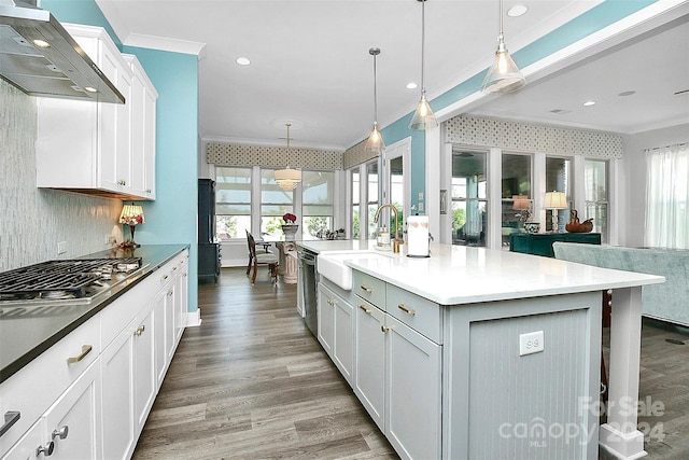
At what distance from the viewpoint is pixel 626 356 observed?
1624 mm

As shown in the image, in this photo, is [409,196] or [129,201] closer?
[129,201]

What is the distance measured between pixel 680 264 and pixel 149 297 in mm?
4305

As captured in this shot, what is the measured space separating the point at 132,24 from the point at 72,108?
168cm

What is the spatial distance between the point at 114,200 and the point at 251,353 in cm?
188

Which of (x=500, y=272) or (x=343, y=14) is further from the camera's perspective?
(x=343, y=14)

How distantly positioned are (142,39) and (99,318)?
3.35m

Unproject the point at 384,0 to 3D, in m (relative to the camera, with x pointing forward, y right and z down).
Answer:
(2.87, 0.34, -1.90)

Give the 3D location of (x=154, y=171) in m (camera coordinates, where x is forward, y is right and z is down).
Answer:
(3.39, -1.87, -0.57)

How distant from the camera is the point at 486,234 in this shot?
20.2 ft

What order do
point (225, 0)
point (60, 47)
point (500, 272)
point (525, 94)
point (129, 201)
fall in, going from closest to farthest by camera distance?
1. point (60, 47)
2. point (500, 272)
3. point (225, 0)
4. point (129, 201)
5. point (525, 94)

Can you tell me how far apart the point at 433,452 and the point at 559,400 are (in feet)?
1.93

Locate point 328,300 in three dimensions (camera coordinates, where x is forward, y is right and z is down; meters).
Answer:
(2.66, -0.12, 0.54)

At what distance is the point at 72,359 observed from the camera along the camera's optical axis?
0.94 metres

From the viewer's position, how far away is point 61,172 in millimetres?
2010

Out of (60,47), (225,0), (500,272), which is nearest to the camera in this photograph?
(60,47)

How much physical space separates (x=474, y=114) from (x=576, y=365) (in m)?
5.10

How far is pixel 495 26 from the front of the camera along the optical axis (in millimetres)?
3260

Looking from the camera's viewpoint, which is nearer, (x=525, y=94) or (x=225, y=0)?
(x=225, y=0)

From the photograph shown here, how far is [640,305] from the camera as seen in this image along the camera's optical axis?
1.62 metres

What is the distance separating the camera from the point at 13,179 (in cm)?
174

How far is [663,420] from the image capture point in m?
1.95

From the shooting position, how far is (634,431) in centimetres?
168
